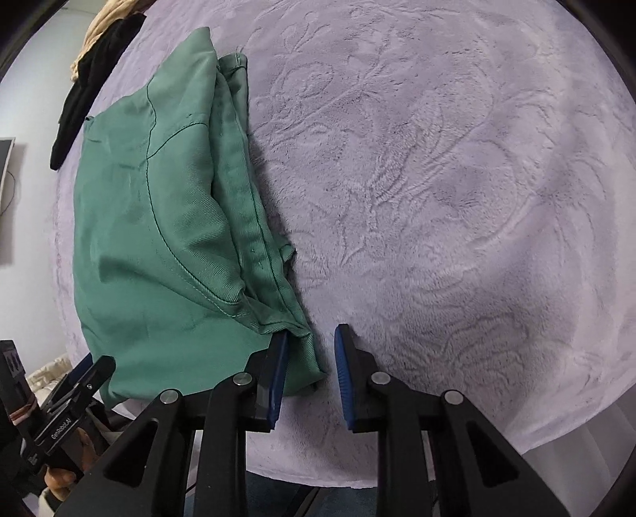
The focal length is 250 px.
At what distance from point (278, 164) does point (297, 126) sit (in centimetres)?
2.3

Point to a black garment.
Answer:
(92, 80)

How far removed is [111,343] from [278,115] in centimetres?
19.8

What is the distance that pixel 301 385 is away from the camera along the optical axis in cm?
10.7

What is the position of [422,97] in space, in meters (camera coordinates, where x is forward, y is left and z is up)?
(0.089, -0.054, 0.085)

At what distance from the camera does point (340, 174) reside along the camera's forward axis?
4.23 inches

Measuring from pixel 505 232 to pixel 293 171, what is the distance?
0.105 metres

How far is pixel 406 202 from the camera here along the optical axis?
0.099m

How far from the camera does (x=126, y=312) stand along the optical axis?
0.131 metres

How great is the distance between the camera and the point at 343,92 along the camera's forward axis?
0.328 ft

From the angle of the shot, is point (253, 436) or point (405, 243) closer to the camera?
point (405, 243)

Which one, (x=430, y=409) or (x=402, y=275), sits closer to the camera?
(x=430, y=409)

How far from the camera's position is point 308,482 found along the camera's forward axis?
124 millimetres

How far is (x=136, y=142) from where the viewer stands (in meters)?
0.133

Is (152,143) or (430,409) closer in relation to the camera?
(430,409)

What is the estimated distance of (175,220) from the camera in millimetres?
101

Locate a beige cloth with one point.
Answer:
(107, 24)

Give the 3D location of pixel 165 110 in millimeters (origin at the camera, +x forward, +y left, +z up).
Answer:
(117, 98, 108)

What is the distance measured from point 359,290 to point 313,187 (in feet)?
0.174
